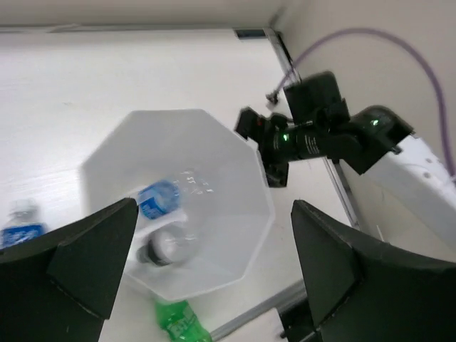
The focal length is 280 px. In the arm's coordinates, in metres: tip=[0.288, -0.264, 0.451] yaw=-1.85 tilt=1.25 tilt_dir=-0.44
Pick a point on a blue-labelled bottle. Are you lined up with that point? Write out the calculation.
Blue-labelled bottle: at (158, 199)
Where the gripper would land if lowered straight down: (122, 249)
Error right in the image ≈ 0.036 m
Error up in the image ≈ 0.076 m
Image right, in the arm's axes = (cos(yaw), sin(yaw)) = (cos(-1.85), sin(-1.85)) = (-0.276, -0.961)
Image up, in the arm's axes = (-sin(yaw), cos(yaw)) = (0.961, -0.276)
Move = error right × image right + error up × image up = 0.036 × (-0.276, -0.961) + 0.076 × (0.961, -0.276) = (0.063, -0.056) m
Target = tip + move = (0.288, -0.264) + (0.063, -0.056) = (0.351, -0.320) m
Length of the move = √(0.063² + (-0.056)²) = 0.084 m
Lined up (within 0.02 m)? 0.084 ≥ 0.02, so no
